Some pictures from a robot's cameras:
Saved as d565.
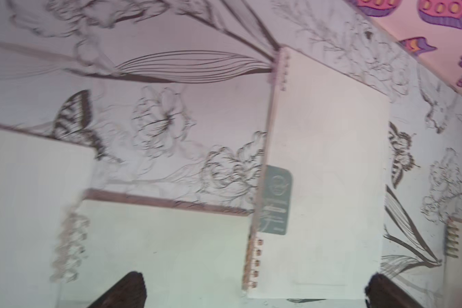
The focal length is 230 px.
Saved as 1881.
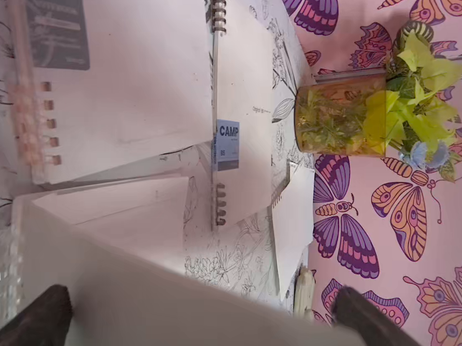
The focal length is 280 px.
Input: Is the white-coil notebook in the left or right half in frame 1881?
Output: left
